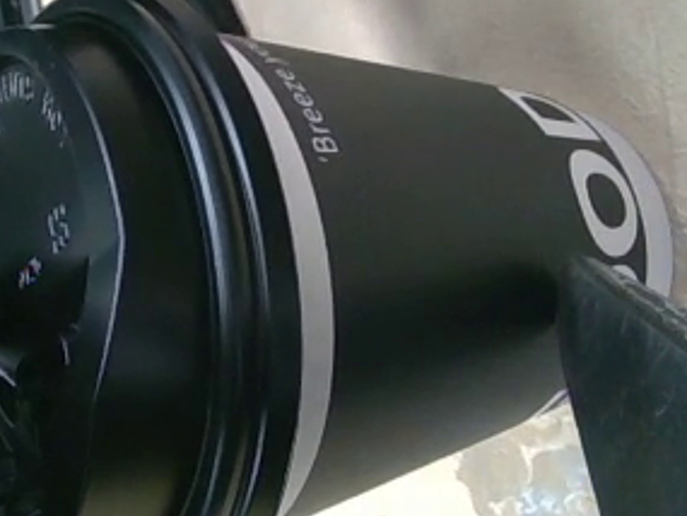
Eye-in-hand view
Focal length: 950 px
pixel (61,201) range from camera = 12.2 centimetres.
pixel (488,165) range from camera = 14.8 centimetres.
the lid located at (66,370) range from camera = 11.8 centimetres.
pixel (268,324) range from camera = 11.4 centimetres.
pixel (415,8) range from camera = 23.2 centimetres.
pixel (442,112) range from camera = 15.0 centimetres.
